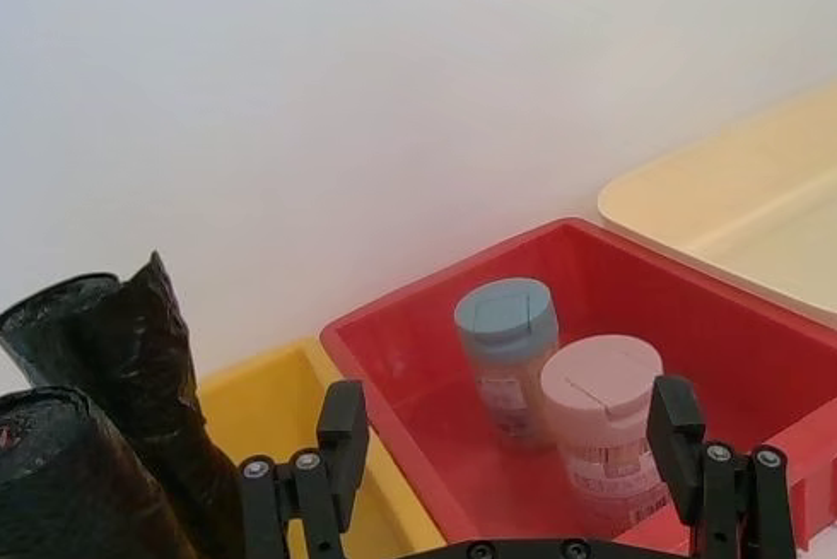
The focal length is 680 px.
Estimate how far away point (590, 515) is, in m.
0.312
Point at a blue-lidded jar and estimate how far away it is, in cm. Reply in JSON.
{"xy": [508, 323], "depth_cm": 33.9}
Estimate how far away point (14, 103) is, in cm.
33.1
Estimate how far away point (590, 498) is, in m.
0.300
